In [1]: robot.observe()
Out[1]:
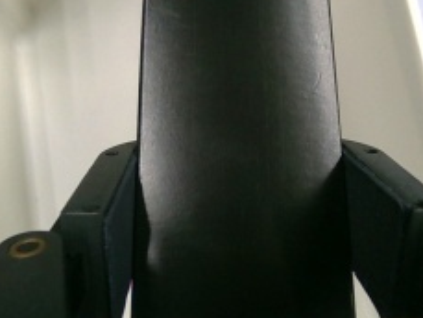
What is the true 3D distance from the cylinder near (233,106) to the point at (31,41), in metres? I'd say 0.176 meters.
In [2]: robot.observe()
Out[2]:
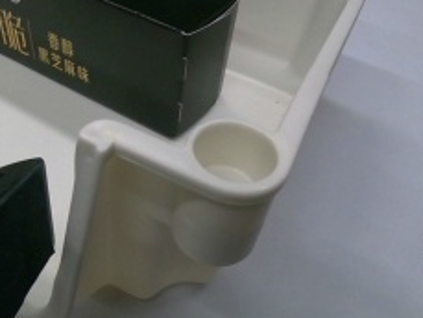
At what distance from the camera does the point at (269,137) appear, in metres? The camera is 0.078 meters from the point at (269,137).
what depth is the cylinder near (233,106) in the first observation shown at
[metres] I'd estimate 0.091 meters.
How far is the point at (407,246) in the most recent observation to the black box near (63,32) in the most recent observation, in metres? 0.176 meters or so.
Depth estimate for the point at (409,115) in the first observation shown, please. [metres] The camera is 0.196 meters from the point at (409,115) in the first observation shown.
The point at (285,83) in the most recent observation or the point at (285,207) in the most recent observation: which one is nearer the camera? Looks like the point at (285,207) in the most recent observation.
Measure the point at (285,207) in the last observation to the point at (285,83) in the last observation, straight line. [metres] It's about 0.091 meters.
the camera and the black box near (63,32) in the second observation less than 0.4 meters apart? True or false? true
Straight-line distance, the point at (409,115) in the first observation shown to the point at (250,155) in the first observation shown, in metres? 0.140 meters
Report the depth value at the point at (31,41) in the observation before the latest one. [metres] Roughly 0.221 meters from the viewpoint.
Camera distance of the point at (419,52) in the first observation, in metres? Roughly 0.184 meters.
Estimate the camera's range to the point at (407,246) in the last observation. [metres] Around 0.172 meters.
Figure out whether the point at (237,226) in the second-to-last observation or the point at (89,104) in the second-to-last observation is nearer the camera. That would be the point at (237,226) in the second-to-last observation.
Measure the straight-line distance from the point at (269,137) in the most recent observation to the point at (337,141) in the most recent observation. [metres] Around 0.146 meters, point to point.
